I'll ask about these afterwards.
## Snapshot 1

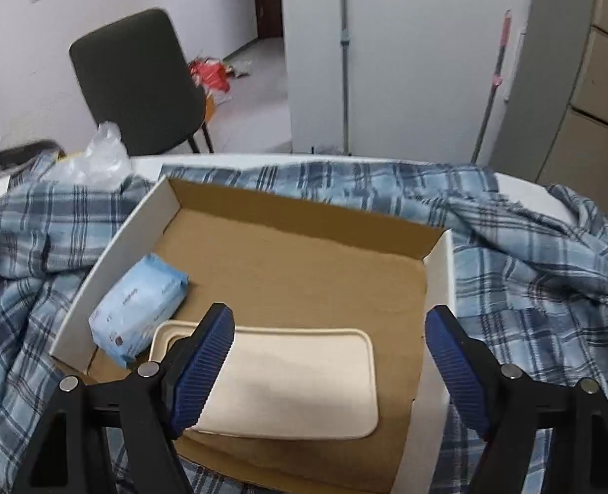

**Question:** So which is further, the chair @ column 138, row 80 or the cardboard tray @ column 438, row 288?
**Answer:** It would be the chair.

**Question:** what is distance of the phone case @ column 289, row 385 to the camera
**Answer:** Maybe 0.178 meters.

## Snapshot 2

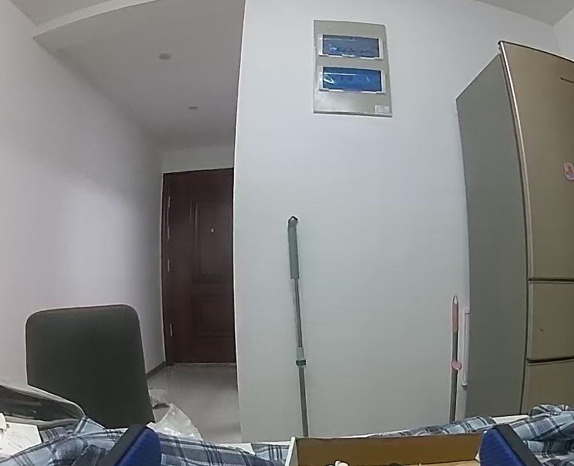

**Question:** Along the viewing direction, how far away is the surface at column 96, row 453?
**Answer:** Depth: 0.263 meters.

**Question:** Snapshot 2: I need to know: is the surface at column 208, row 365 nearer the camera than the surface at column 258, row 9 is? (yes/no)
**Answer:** no

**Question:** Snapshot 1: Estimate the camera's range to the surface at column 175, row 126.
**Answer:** It's about 0.961 meters away.

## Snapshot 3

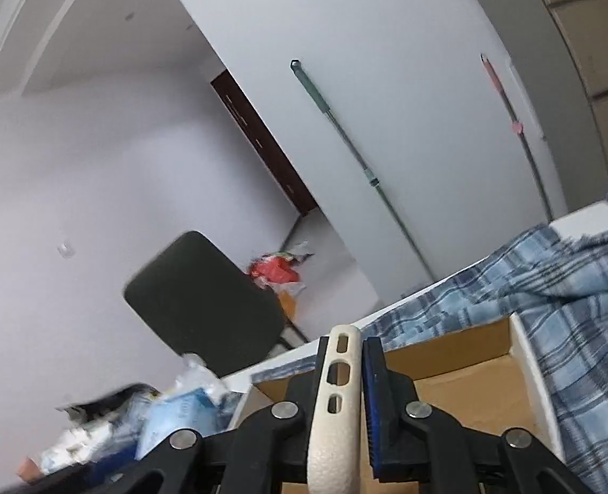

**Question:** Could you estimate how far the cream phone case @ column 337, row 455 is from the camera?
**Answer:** It's 0.064 meters away.

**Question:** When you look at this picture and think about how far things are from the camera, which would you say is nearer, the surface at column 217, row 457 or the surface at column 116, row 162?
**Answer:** Going with the surface at column 217, row 457.

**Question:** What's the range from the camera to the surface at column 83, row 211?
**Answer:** Estimated at 1.690 meters.

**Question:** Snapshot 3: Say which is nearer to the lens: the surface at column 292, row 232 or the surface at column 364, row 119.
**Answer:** The surface at column 364, row 119, by the look of it.

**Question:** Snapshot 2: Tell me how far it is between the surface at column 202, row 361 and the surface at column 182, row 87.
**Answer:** ~2.815 meters

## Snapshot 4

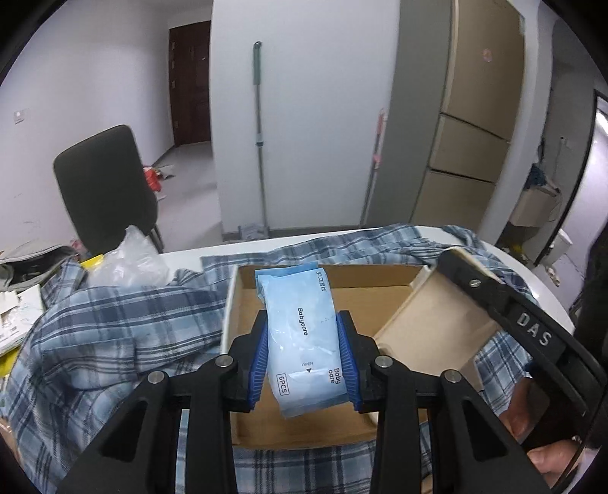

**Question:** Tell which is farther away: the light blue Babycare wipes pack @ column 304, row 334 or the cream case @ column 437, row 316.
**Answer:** The farther one is the cream case.

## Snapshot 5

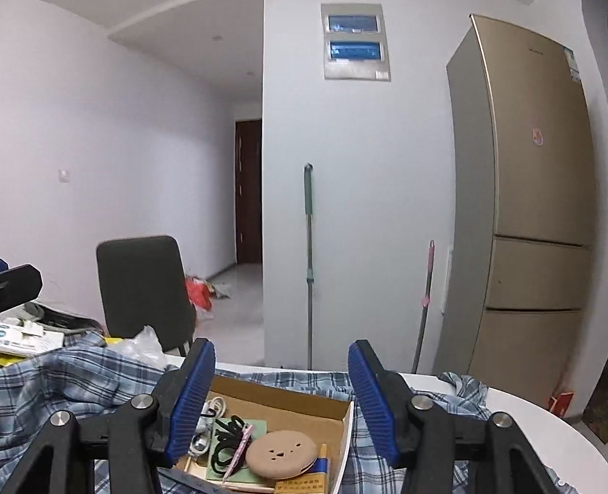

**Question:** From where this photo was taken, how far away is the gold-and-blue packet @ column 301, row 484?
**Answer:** 0.225 meters.

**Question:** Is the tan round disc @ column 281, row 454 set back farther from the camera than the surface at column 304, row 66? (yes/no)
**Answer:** no

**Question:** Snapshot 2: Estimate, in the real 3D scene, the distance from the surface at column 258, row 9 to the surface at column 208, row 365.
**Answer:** Looks like 3.465 meters.

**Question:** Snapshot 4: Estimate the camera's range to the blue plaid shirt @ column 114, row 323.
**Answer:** It's about 0.160 meters away.

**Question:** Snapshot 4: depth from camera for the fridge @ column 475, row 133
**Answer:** Roughly 0.696 meters.

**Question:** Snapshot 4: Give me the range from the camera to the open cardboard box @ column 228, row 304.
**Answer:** Its depth is about 0.209 meters.

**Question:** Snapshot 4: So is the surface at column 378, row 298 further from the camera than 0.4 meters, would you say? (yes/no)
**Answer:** no

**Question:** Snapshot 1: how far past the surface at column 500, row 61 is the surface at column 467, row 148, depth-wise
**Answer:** 0.552 meters, approximately.

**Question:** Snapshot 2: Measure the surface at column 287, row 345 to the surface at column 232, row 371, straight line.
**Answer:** I'd say 2.560 meters.

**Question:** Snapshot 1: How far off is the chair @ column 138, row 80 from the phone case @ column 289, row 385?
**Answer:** 0.963 meters or so.

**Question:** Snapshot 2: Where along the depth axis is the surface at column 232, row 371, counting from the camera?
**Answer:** About 3.730 meters.

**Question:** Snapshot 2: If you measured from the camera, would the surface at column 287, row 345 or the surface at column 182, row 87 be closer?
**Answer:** the surface at column 287, row 345

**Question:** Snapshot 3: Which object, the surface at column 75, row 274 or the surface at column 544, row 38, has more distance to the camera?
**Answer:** Probably the surface at column 75, row 274.

